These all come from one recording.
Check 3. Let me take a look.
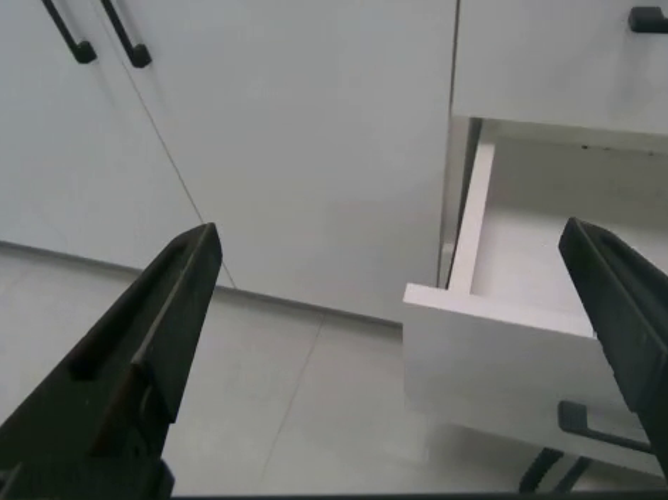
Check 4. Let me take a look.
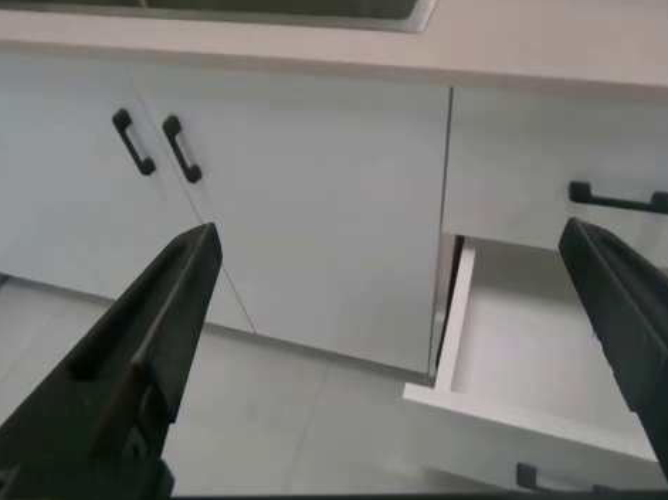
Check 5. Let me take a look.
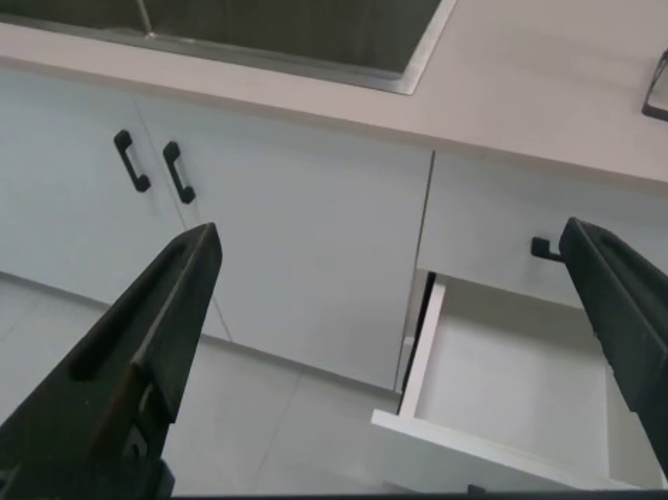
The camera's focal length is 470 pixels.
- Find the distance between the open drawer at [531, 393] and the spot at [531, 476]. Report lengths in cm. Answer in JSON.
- {"value_cm": 23.9}
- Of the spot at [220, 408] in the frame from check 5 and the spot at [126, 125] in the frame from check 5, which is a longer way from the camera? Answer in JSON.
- {"value": "spot at [220, 408] in the frame from check 5"}
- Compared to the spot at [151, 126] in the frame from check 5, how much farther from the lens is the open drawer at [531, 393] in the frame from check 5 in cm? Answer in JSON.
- {"value_cm": 9.9}
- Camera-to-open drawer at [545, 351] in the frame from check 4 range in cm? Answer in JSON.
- {"value_cm": 65.9}
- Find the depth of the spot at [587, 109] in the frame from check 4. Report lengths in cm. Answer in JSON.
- {"value_cm": 41.8}
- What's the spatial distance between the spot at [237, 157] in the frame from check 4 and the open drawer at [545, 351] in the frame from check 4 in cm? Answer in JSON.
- {"value_cm": 51.2}
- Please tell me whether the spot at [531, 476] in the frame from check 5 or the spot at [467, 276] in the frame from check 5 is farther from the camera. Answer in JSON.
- {"value": "spot at [467, 276] in the frame from check 5"}
